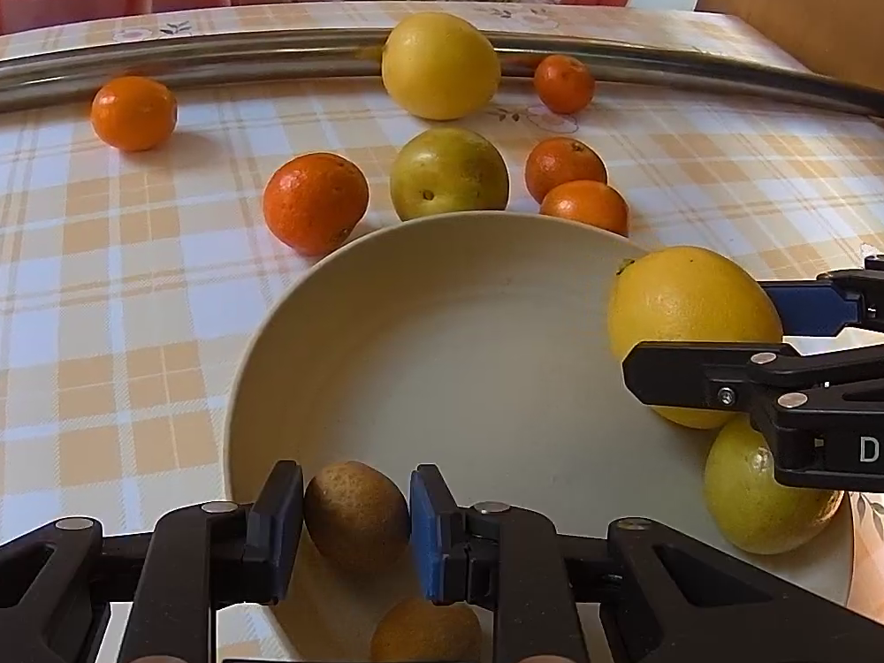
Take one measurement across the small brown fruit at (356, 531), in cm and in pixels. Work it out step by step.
True span ≈ 2.5 cm
Edges: (356, 461), (356, 573)
Span in pixels = 573 − 461 = 112 px
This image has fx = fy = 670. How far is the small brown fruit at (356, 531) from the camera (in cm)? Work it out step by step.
Distance from the camera = focal length × true span ÷ span in pixels = 670 × 2.5 ÷ 112 = 15.0 cm
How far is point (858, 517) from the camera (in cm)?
18.9
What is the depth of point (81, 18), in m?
0.660
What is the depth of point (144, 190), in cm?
27.4
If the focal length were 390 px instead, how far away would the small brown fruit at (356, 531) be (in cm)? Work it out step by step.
Distance from the camera = focal length × true span ÷ span in pixels = 390 × 2.5 ÷ 112 = 8.7 cm
